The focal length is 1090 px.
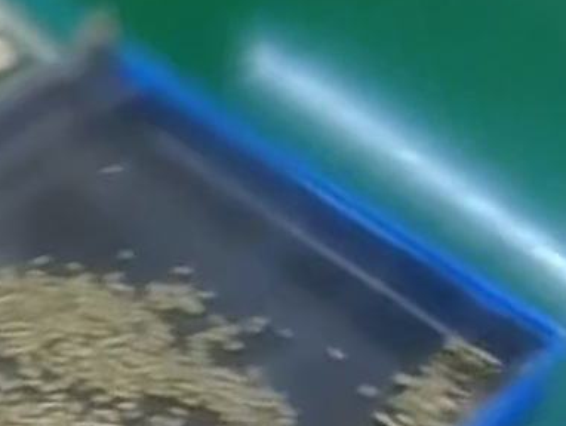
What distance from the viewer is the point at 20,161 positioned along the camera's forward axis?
1.998 ft

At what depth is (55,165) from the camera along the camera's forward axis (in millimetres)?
611

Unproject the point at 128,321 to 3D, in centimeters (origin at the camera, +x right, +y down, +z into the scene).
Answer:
(-7.6, 5.3, 53.1)

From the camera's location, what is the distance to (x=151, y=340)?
522 millimetres

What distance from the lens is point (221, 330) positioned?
0.528 metres

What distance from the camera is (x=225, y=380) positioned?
1.665ft

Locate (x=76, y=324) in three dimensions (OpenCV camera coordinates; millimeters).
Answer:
(-102, 55, 531)

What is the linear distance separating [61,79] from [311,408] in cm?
25.0

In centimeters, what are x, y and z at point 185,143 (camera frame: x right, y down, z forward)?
(-5.2, -3.7, 58.7)

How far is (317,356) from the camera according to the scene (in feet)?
1.713

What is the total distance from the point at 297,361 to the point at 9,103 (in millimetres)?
231

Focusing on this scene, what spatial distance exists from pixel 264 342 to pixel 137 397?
0.226ft

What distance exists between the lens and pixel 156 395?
0.499m

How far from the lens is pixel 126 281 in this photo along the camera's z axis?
1.815 ft

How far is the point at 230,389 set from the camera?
1.650 ft

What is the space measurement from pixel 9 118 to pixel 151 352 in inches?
7.11

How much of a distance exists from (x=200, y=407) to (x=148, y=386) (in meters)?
0.027

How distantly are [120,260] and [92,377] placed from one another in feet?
0.254
